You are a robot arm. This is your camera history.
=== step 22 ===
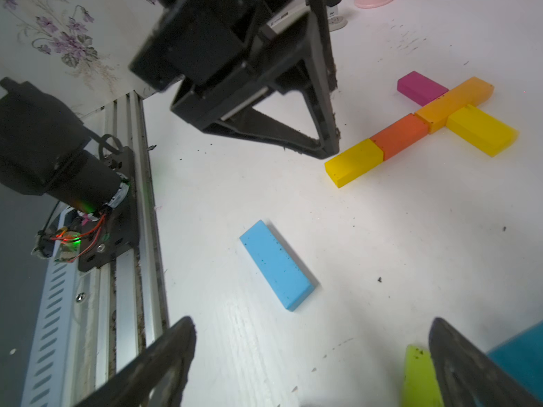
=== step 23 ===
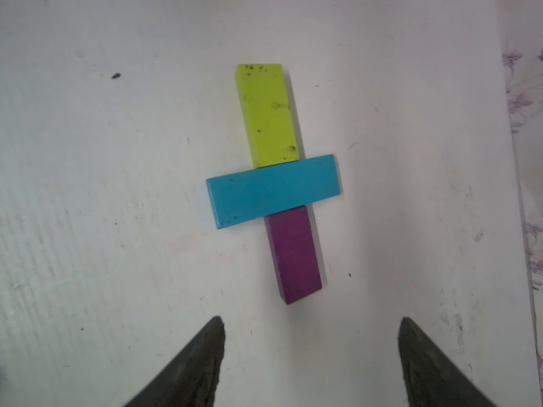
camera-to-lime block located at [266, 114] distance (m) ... 0.157
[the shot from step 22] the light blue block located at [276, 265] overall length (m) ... 0.086
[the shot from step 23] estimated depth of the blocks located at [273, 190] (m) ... 0.159
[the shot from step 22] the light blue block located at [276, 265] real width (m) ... 0.028
